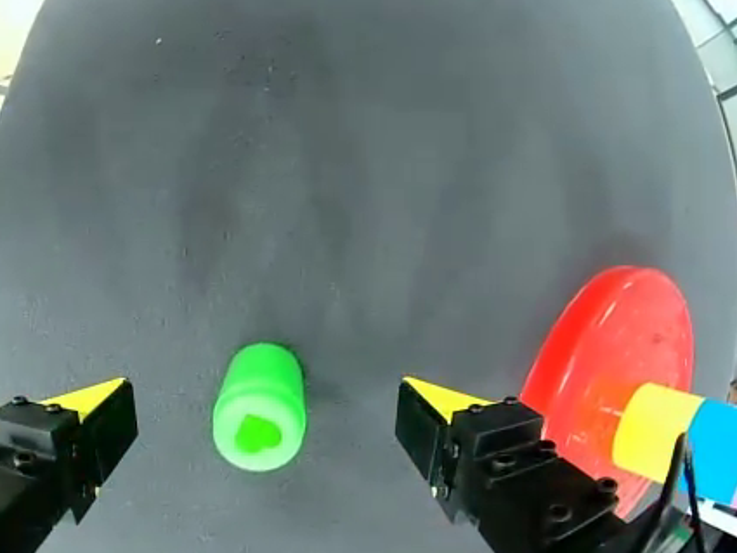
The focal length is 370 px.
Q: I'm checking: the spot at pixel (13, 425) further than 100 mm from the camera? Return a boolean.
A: false
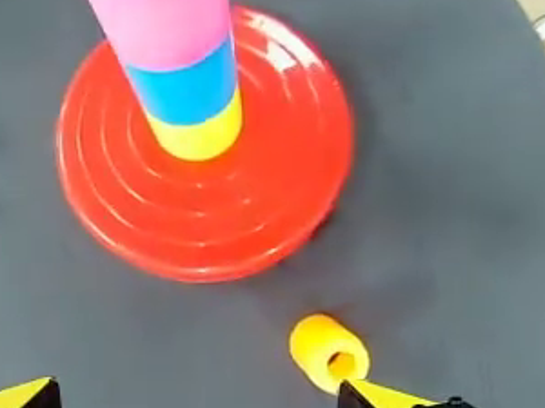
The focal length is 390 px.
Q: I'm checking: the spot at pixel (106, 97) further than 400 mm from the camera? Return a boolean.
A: false
